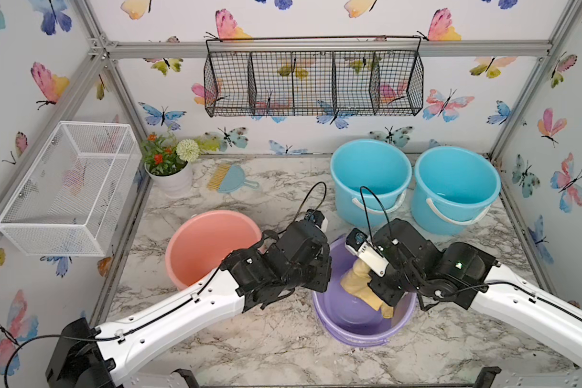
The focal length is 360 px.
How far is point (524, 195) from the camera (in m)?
1.119
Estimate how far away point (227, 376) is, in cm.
80.6
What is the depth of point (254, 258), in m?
0.548
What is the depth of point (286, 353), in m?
0.837
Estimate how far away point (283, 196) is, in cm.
113.4
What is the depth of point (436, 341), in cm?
85.4
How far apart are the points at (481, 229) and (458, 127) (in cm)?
34.1
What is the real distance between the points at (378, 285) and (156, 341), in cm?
38.0
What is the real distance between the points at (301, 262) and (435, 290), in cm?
20.4
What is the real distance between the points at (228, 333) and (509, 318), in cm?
62.5
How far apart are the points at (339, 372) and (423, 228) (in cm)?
47.1
